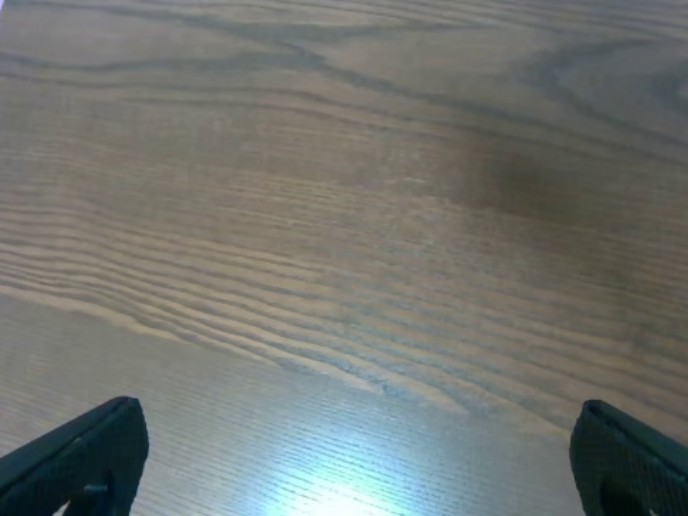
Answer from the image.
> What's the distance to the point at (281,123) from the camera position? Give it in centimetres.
~37.7 cm
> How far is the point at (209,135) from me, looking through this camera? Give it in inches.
~15.3 in
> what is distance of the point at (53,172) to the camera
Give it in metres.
~0.415 m
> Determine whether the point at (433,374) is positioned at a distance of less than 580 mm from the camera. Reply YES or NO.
YES
